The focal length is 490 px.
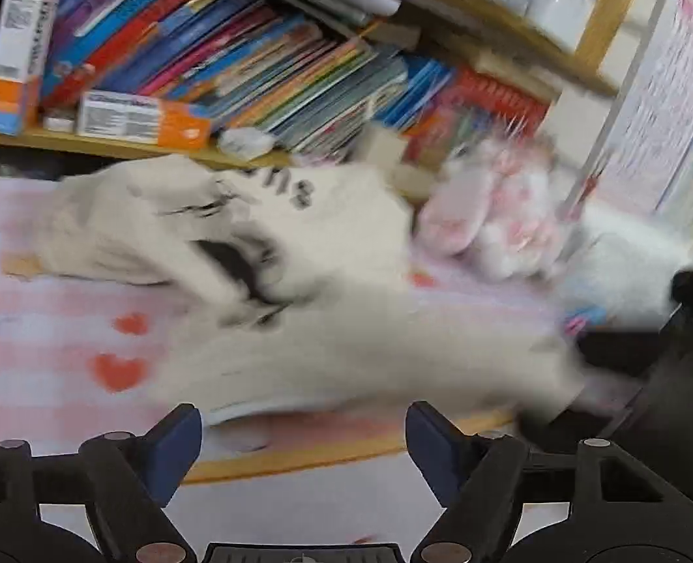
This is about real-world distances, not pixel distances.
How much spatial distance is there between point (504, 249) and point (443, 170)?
13.0cm

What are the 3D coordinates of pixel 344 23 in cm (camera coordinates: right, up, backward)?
(0.3, 29.7, -50.4)

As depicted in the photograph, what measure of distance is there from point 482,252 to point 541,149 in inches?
10.18

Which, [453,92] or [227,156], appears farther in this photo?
[453,92]

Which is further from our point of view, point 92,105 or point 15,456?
point 92,105

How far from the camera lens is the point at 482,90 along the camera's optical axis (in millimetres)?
676

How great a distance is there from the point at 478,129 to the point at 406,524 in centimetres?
60.1

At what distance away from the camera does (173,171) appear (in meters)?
0.369

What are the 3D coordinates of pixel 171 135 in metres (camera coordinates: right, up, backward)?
(-0.186, 0.159, -0.484)

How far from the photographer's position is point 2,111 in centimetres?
36.6

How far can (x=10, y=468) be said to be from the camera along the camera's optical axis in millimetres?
71

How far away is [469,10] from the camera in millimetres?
546

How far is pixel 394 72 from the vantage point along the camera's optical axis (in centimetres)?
60.6

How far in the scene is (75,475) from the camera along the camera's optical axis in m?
0.076

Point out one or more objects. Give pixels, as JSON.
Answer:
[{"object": "white shirt", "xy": [304, 263]}]

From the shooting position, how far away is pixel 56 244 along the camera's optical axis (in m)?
0.331

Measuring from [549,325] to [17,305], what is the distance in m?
0.564

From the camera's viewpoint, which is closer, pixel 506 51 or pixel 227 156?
pixel 227 156
